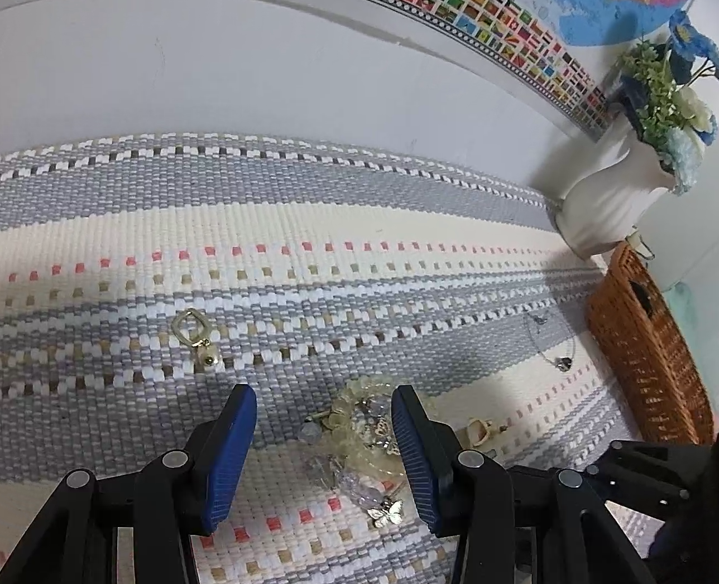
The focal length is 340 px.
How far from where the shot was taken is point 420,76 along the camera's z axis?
21.8 cm

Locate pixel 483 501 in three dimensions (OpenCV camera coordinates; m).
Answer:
(0.028, 0.046, 0.062)

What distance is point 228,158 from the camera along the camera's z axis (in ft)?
0.596

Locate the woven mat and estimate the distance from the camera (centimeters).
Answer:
(279,233), 17.7 centimeters

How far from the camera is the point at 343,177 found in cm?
22.1

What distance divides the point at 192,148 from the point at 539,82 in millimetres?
306

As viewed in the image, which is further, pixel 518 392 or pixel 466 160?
pixel 466 160

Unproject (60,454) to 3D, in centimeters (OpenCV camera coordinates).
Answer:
(-10.8, 6.0, 7.9)

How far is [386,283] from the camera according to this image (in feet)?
0.643

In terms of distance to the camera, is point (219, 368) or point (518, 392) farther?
point (518, 392)

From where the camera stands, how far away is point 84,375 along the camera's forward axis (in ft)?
0.327

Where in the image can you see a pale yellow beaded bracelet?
[363,423]

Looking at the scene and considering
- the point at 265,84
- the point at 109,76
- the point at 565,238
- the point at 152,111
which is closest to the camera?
the point at 109,76

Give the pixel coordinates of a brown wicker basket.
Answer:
(647, 351)

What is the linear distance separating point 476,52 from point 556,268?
226 mm

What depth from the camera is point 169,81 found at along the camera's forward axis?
0.500 feet

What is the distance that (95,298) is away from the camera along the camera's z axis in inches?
4.55

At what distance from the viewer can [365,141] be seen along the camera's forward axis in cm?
25.5

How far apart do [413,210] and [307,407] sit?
0.530 ft

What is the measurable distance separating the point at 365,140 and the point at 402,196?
0.187 ft
